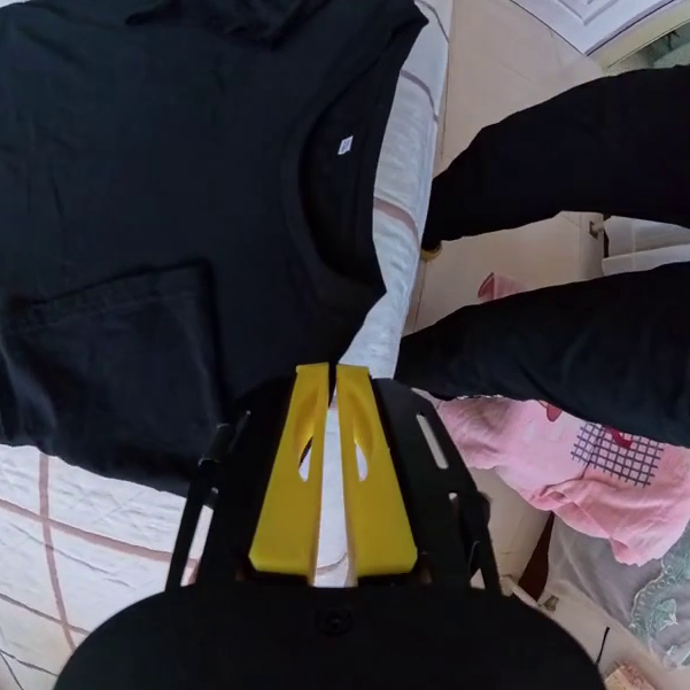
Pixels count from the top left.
Depth estimate for the spot at pixel (396, 570), please. Answer in inches. Just the number.
=> 2.3
How far away from the viewer does the spot at pixel (363, 147) sit (inches)? Just the number.
=> 11.5
Is the spot at pixel (588, 506) nearer the camera than the spot at pixel (54, 362) is? True or false?
=> False.
how far away is the spot at pixel (74, 375) from the camera in this shot
Answer in inches. Just the number.
=> 8.9
Which is at a greater distance from the camera, the spot at pixel (510, 495) or the spot at pixel (125, 433)?
=> spot at pixel (510, 495)
